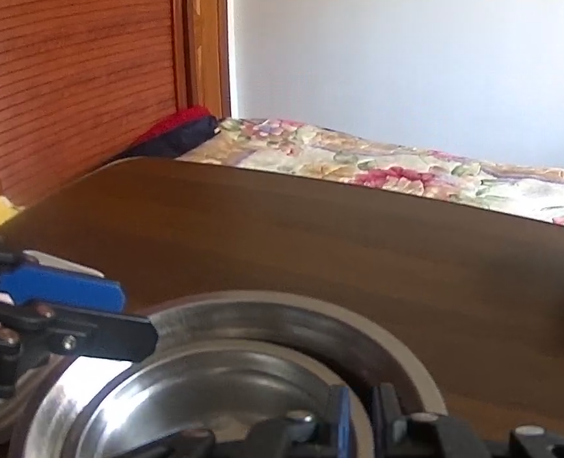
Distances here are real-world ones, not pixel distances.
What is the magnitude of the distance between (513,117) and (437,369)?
1.902 metres

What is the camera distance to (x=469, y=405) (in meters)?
0.231

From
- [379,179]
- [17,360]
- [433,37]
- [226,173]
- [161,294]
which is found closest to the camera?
[17,360]

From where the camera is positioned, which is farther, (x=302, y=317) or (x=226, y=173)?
(x=226, y=173)

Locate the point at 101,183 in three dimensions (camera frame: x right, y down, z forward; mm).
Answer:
(-227, -60, 571)

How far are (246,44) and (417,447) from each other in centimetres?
250.4

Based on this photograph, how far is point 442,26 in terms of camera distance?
1.851 m

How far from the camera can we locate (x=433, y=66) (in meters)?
1.944

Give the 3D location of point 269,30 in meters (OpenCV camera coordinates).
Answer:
(-0.090, -0.990, 2.268)

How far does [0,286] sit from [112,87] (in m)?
1.149

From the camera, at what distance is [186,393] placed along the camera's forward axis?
18.7 centimetres

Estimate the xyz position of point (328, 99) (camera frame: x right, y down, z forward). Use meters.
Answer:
(0.208, -0.627, 2.267)

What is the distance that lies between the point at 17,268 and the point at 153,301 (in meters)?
0.171

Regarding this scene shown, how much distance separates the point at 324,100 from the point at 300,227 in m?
1.963

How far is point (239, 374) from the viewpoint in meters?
0.183

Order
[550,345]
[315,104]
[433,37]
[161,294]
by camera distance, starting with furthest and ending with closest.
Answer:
1. [315,104]
2. [433,37]
3. [161,294]
4. [550,345]

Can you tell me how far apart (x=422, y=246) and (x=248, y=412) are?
0.812 ft

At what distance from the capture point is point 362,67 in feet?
6.923

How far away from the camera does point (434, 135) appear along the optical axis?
2068 millimetres

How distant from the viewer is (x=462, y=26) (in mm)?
1805

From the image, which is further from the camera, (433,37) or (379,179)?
(433,37)

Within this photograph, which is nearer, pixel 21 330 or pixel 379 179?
pixel 21 330

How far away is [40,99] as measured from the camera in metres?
0.995
